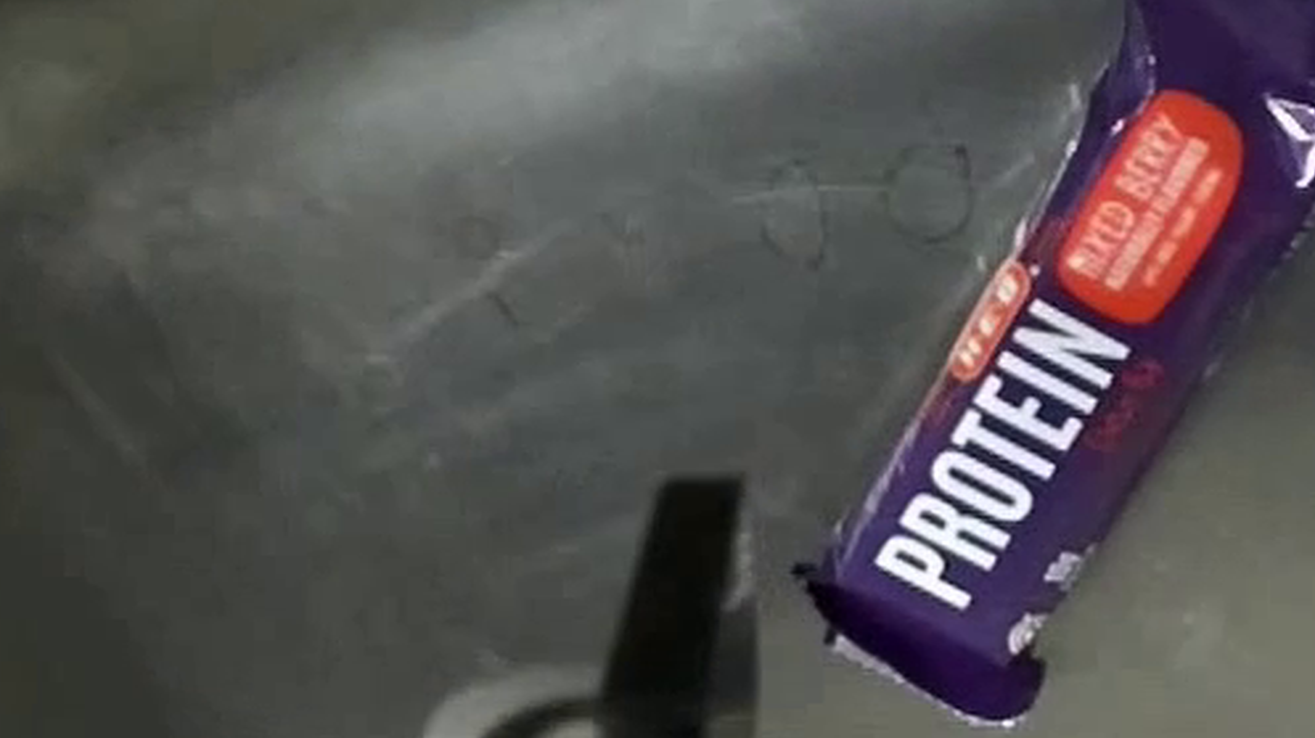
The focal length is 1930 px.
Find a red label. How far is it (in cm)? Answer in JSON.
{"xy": [1154, 207], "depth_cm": 29.5}
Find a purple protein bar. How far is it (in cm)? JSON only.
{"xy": [1260, 83], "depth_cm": 28.8}
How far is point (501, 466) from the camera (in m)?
0.346
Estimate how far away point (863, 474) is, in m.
0.340
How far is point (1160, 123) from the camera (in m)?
0.291
